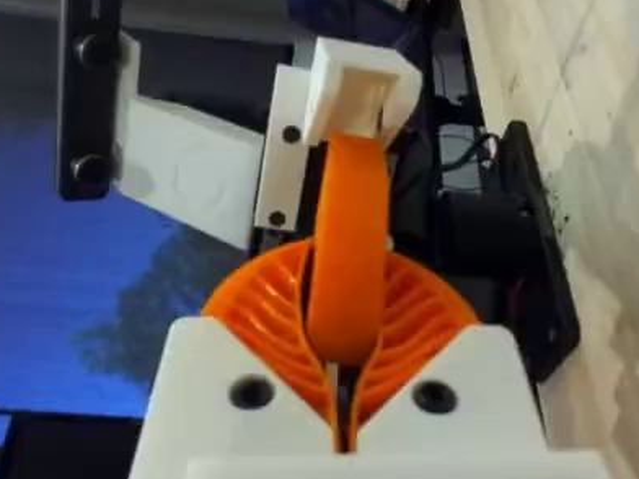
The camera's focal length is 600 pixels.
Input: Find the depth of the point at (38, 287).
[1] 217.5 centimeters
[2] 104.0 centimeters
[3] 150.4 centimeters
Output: 1
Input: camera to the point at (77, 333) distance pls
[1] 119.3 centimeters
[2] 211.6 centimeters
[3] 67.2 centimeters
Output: 2
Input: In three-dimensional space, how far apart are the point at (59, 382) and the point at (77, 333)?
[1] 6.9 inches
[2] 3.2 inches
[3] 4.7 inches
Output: 1
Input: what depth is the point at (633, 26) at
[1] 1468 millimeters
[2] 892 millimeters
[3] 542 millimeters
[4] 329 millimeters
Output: 4
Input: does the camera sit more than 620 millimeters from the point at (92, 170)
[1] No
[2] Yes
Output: 1
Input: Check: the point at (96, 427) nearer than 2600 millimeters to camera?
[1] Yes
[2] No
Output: 1
